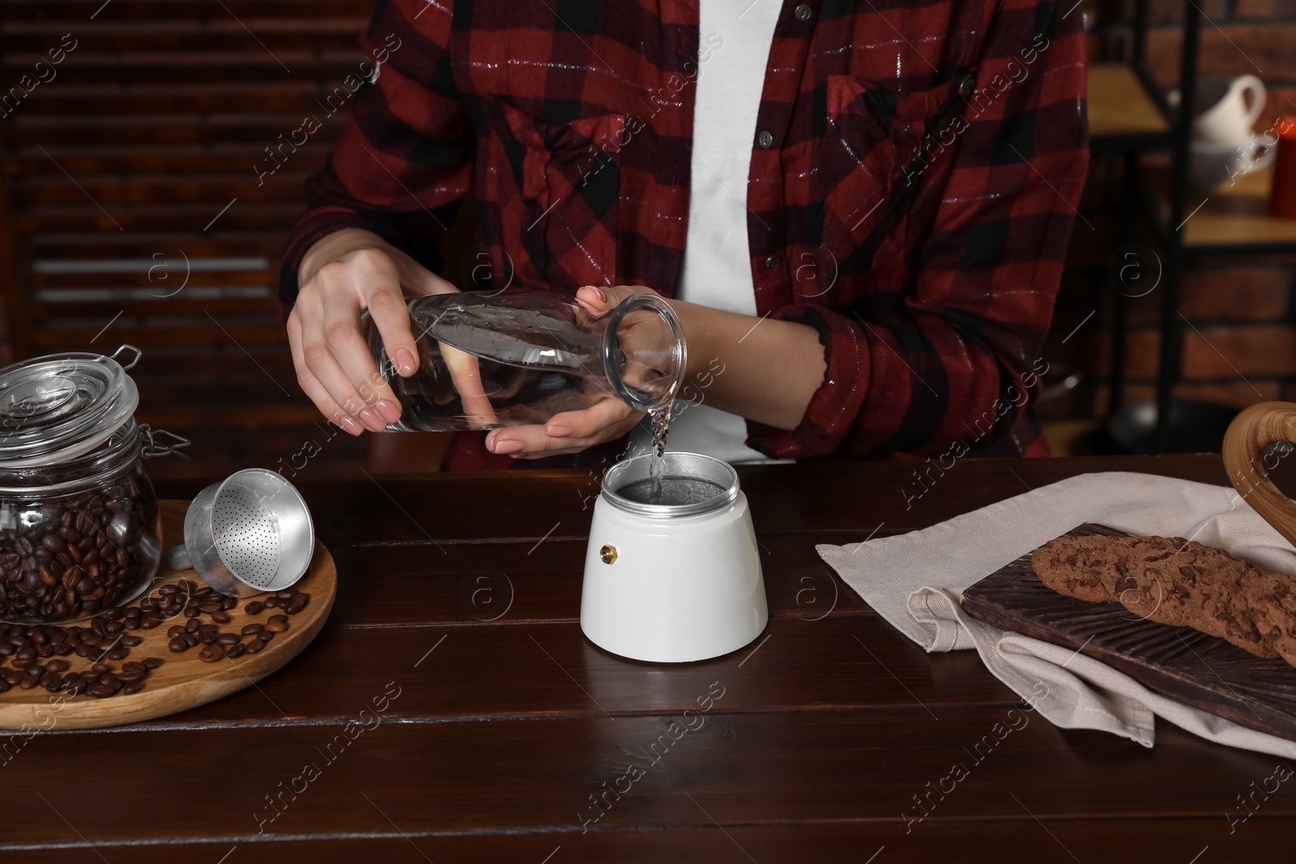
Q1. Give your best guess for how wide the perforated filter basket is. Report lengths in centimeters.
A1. 6.4 centimeters

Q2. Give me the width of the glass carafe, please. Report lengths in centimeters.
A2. 6.9 centimeters

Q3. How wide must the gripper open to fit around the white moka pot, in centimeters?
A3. 8.7 centimeters

